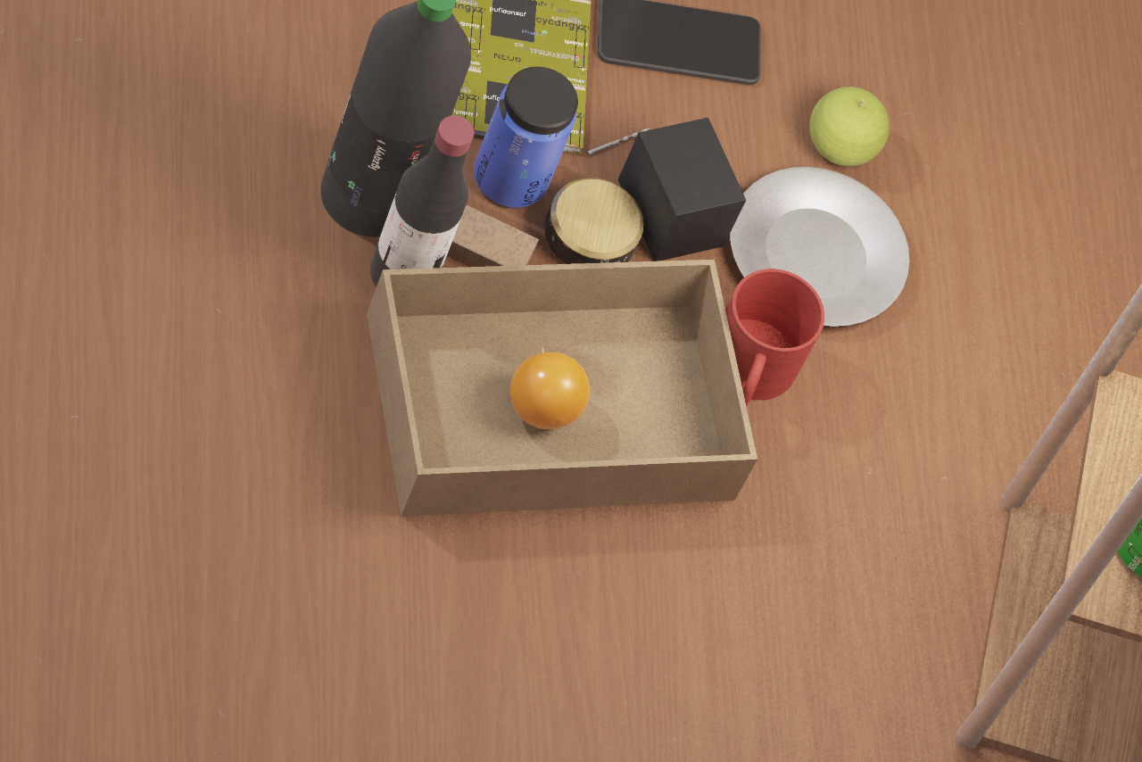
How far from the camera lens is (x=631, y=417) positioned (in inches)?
146.31

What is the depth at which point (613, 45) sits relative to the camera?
3.906 m

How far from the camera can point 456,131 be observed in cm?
354.6

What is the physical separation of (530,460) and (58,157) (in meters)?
0.494

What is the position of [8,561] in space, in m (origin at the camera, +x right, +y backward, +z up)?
(-0.465, -3.512, -0.149)

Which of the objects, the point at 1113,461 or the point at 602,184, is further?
the point at 602,184

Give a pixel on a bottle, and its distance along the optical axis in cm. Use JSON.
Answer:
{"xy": [426, 204], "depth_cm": 360.0}

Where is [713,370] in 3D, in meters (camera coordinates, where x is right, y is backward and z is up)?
(0.125, -3.729, 0.009)

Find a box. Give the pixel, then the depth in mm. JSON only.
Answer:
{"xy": [490, 242], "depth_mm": 3746}

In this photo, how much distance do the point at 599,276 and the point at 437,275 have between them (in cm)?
14.9

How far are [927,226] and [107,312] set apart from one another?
0.770 metres

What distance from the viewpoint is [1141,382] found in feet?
11.681

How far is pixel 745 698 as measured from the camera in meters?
3.606

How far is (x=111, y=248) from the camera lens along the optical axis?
3685mm

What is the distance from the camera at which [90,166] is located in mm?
3722

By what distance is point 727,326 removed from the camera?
12.137 ft

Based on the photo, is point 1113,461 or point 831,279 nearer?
point 1113,461

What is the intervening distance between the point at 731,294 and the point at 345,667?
1.750ft
